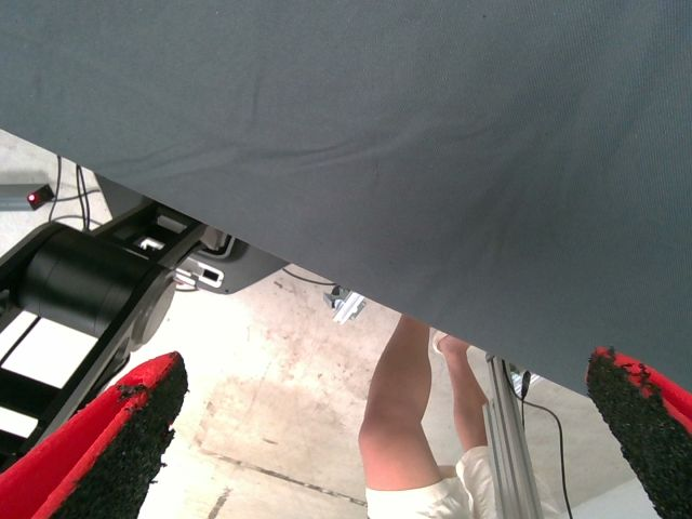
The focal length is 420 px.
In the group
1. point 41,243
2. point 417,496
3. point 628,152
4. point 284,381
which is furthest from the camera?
point 284,381

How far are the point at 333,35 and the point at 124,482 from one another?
20.7cm

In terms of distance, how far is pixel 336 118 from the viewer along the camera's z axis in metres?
0.234

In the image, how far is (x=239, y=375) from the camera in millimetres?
1881

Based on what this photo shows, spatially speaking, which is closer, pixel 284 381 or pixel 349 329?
pixel 349 329

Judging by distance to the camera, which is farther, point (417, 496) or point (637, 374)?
point (417, 496)

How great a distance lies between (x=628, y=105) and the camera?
0.212m

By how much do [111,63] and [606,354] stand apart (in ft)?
0.878

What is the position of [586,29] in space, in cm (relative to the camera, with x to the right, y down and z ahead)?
(11.2, -10.7, 19.6)

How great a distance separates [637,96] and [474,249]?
11.9 centimetres

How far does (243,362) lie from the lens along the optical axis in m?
1.821

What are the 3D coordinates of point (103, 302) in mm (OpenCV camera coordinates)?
(-312, 61, 515)

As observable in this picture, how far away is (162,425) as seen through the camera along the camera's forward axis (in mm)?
86

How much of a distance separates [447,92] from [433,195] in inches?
2.38

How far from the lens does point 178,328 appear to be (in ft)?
5.691

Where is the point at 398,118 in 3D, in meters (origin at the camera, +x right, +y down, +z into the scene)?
(0.025, -0.075, 0.230)

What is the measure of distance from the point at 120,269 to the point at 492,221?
1.560ft

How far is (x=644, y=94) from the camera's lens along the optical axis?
0.208 meters

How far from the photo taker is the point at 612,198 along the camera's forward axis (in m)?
0.241

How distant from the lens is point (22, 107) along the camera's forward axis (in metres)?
0.249

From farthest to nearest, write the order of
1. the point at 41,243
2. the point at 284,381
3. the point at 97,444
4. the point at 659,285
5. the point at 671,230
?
the point at 284,381
the point at 41,243
the point at 659,285
the point at 671,230
the point at 97,444

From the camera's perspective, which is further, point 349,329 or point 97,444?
point 349,329

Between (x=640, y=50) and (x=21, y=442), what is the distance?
1.984ft
